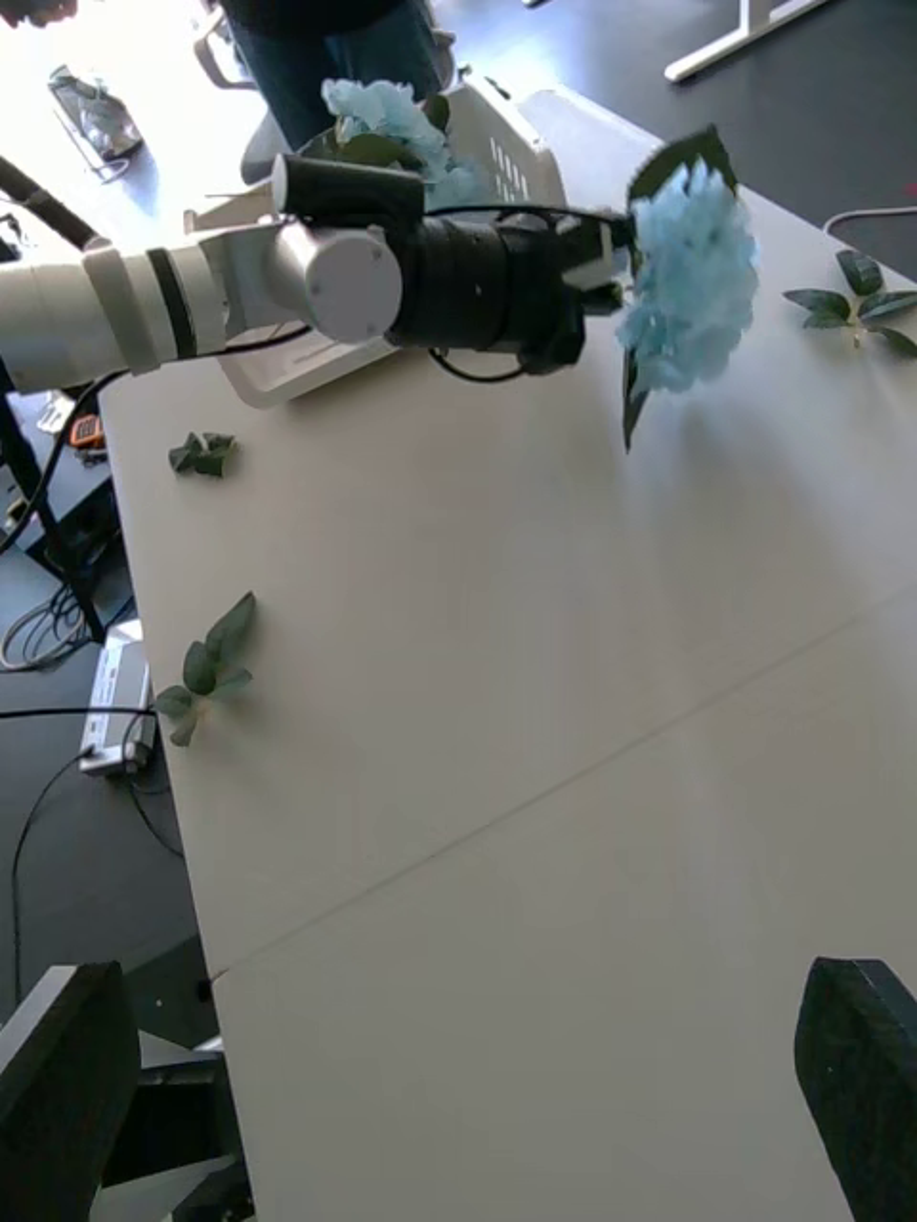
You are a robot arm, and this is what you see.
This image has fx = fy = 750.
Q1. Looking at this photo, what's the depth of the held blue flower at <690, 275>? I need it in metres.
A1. 0.510 m

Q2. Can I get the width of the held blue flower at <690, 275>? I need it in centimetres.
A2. 8.9 cm

